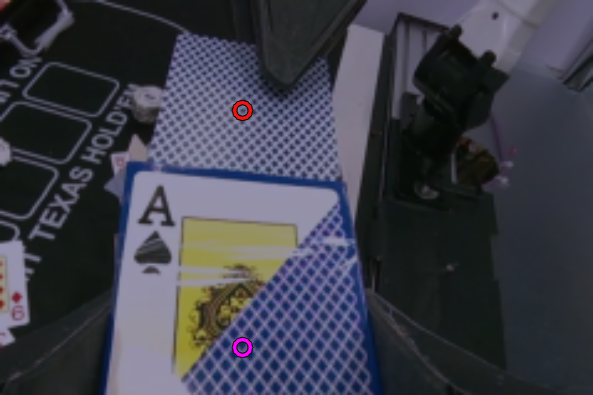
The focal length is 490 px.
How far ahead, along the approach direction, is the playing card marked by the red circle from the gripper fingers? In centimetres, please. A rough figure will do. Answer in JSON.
{"estimate_cm": 6}
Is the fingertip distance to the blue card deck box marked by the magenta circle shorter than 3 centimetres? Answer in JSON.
{"estimate": false}
